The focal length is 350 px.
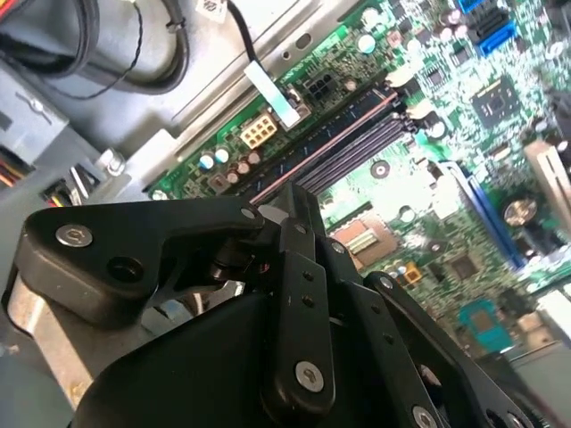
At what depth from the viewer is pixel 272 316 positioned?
0.08 m

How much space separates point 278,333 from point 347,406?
19 mm

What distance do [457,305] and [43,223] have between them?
11.16 inches

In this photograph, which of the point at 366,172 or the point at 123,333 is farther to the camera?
the point at 366,172

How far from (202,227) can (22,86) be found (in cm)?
11.9

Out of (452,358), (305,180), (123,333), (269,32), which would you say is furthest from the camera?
(305,180)

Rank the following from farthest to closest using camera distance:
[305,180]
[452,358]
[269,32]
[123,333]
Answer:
[305,180] > [269,32] > [452,358] > [123,333]

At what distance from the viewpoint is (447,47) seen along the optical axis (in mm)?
181

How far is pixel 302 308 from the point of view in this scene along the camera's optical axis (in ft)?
0.26

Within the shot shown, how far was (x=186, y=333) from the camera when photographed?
0.224 feet

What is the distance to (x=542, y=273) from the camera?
0.847ft

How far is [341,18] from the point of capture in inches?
7.16

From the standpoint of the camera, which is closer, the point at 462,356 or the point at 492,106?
the point at 462,356

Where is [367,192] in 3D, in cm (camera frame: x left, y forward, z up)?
(-5.2, 22.3, 1.3)

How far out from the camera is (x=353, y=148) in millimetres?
203

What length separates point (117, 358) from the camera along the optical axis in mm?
63

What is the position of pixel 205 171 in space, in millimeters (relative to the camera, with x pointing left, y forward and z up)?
(48, 214, 25)

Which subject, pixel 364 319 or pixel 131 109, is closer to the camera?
pixel 364 319

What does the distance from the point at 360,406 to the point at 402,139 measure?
168mm

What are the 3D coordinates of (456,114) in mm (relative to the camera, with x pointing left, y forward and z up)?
(-97, 199, 56)

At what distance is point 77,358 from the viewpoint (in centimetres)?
6.0

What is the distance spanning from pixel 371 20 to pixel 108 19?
5.41 inches

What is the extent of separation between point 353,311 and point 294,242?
1.14 inches
